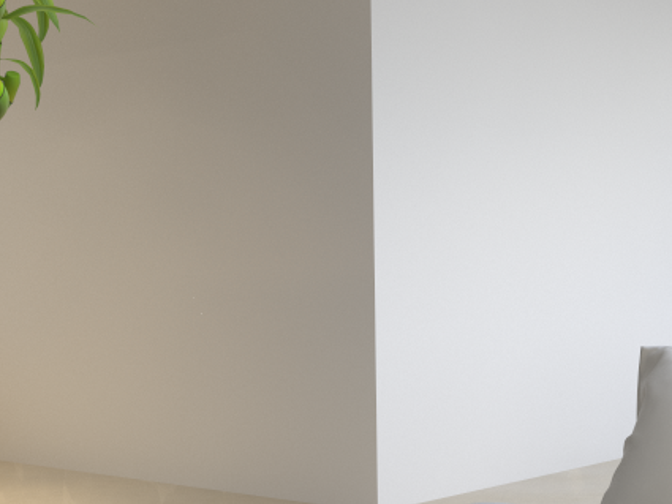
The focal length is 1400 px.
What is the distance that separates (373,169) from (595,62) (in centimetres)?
196

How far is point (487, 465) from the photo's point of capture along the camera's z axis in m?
6.67

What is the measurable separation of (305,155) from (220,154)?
55 cm

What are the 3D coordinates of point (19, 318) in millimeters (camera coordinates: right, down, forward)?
(-1749, 367, 7710)

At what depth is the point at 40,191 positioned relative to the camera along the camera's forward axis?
24.9 ft

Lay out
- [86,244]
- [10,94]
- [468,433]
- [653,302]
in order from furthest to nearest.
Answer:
[653,302], [86,244], [468,433], [10,94]

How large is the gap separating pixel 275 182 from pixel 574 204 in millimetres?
1740

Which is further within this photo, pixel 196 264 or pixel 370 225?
pixel 196 264

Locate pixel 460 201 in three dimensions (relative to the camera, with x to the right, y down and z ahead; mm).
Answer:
(579, -233, 6536)

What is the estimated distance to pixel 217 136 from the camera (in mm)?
6681

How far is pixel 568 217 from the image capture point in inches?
285

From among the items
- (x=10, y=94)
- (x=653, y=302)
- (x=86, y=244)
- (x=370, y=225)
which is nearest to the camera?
(x=10, y=94)

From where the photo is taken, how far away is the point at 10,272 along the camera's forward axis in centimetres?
776

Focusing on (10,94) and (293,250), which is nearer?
(10,94)

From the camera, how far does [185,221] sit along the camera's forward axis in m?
6.83

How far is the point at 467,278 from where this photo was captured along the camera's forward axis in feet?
21.5

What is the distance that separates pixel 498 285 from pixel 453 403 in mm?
662

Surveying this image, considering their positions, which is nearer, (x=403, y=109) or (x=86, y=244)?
(x=403, y=109)

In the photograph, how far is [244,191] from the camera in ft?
21.5

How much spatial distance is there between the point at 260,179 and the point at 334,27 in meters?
0.79

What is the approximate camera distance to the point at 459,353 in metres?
6.51

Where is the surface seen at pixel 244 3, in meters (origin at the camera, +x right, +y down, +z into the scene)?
(-0.43, -1.15, 6.56)

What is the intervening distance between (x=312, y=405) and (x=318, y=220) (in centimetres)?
83
